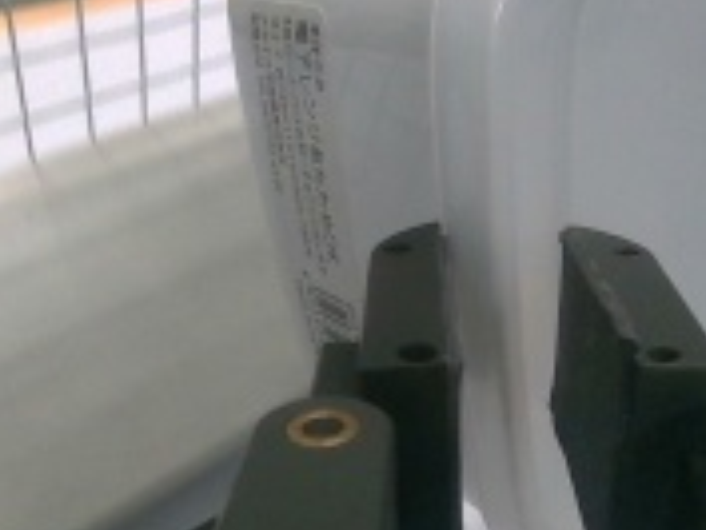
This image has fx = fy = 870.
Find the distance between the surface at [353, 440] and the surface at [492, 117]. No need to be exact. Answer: 5 centimetres
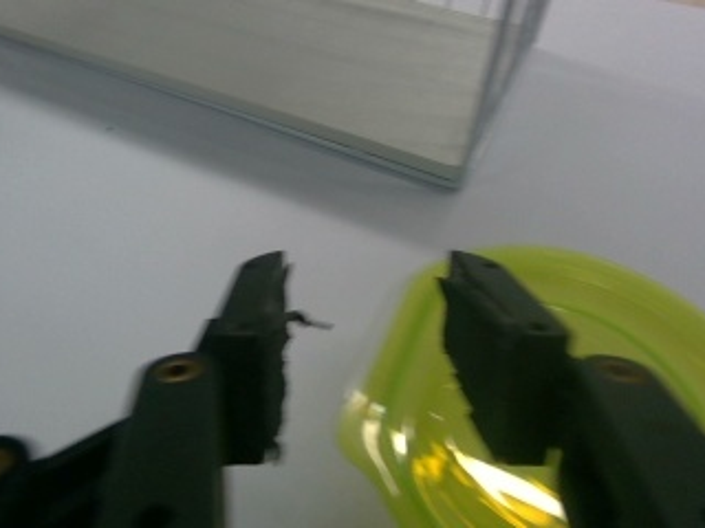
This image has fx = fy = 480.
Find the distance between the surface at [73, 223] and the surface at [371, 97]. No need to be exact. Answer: 18 centimetres
